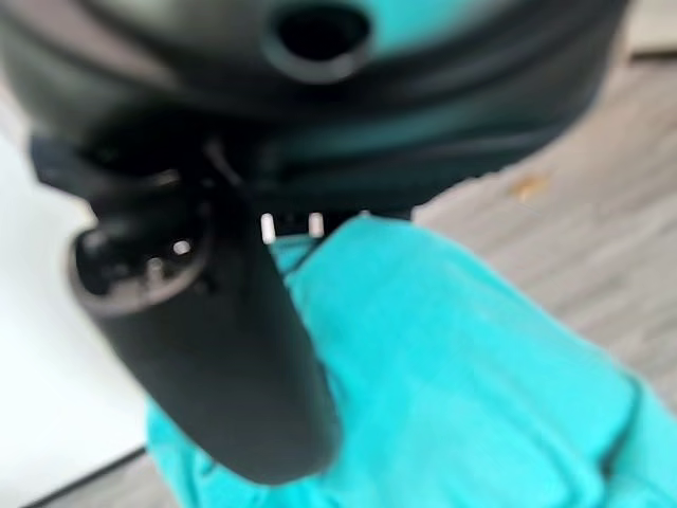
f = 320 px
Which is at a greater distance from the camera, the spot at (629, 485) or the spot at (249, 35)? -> spot at (629, 485)
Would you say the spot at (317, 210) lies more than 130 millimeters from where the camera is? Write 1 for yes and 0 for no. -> 0
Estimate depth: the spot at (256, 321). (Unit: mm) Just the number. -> 59
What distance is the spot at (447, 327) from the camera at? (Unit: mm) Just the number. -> 107
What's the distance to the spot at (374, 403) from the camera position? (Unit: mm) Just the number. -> 99
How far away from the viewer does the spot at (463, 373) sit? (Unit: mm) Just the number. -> 102
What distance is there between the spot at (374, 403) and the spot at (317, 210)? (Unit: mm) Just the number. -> 66
